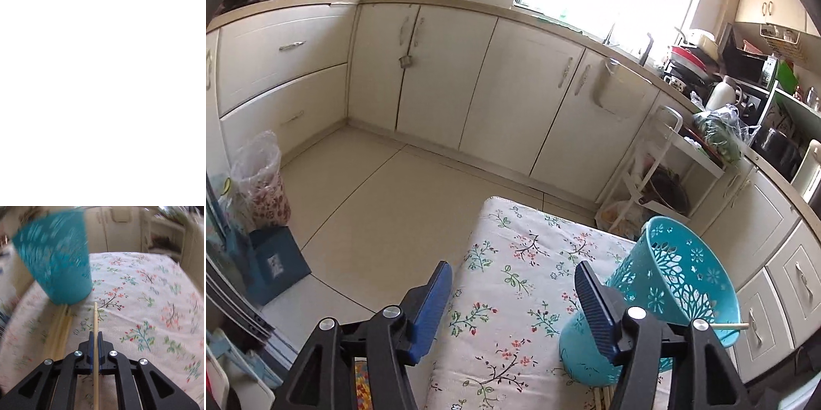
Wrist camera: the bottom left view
Can you tell me whether the teal basket @ (58, 260) or the single wooden chopstick @ (95, 319) is closer to the camera?
1) the teal basket
2) the single wooden chopstick

1

Find the depth of the spot at (22, 356).
1) 0.028 meters
2) 0.057 meters
3) 0.237 meters
4) 0.117 meters

4

What's the depth to the spot at (156, 345)?
1) 0.059 meters
2) 0.112 meters
3) 0.031 meters
4) 0.214 meters

2

So how far away from us is the spot at (62, 324) in this picture?
1) 0.156 meters
2) 0.271 meters

1

